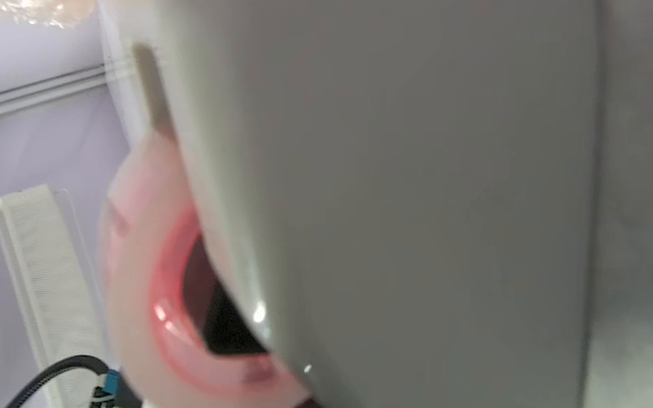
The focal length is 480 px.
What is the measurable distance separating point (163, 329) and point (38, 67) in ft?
2.690

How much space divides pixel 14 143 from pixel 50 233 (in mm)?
195

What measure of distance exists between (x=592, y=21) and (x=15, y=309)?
3.001 ft

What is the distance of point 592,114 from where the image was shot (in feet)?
0.207

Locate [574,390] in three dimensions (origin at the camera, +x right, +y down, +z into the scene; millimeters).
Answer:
(38, 26, 85)

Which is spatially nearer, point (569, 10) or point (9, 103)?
point (569, 10)

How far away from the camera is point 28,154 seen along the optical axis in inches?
30.97

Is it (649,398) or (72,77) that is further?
(72,77)

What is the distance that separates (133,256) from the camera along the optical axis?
6.6 cm

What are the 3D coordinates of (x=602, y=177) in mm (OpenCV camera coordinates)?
(36, -4, 68)

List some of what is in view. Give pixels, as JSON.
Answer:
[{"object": "grey plastic tape dispenser", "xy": [380, 143]}]

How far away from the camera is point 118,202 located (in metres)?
0.068

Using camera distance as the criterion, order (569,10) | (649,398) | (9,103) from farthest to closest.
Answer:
1. (9,103)
2. (649,398)
3. (569,10)

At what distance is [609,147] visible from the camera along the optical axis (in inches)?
2.55

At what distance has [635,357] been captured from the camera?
7.6 centimetres

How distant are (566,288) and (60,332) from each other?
799 millimetres

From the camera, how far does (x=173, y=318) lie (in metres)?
0.070

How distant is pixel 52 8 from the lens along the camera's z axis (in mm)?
153
